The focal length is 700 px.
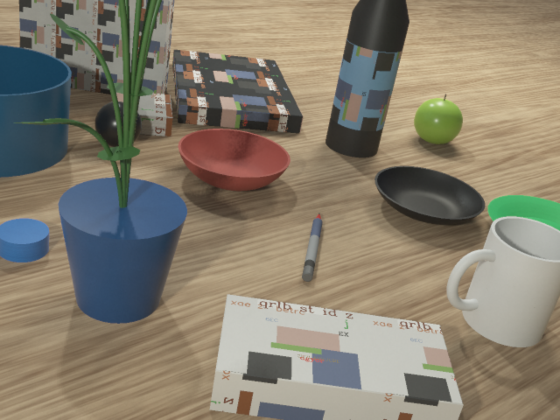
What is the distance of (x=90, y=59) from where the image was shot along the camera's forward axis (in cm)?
99.6

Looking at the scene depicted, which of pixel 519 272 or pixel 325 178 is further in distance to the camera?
pixel 325 178

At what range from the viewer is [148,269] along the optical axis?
1.804ft

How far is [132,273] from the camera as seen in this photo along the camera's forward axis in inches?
21.41

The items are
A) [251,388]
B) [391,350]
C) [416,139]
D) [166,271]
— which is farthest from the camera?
[416,139]

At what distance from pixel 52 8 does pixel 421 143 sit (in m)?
0.564

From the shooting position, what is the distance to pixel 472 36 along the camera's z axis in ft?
5.799

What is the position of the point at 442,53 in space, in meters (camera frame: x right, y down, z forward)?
(0.363, -0.350, 1.557)

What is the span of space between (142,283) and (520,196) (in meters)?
0.542

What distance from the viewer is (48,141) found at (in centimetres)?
77.6

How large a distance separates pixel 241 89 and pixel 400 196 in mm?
322

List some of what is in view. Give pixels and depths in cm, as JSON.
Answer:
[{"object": "box", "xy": [233, 93], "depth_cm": 103.0}, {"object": "bowl", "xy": [233, 158], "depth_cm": 87.6}, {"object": "cap", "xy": [24, 240], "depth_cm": 62.4}]

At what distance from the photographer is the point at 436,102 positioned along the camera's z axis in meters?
1.026

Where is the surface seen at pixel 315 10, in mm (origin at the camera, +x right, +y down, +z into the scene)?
(89, -501, 1743)

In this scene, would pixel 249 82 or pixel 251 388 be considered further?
pixel 249 82

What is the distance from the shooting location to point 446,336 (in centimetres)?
63.3

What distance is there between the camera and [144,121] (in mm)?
905

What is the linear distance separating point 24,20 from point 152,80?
0.192m
